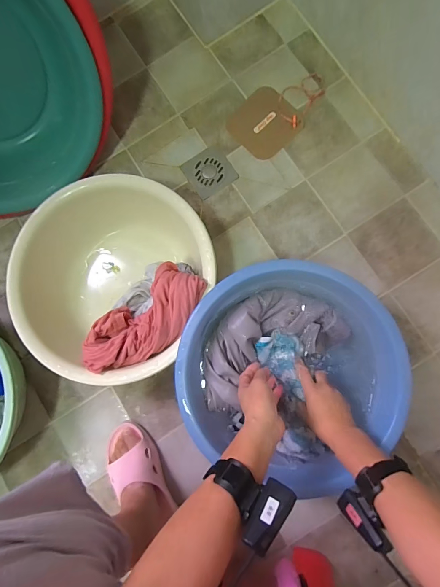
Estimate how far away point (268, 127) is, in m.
0.744
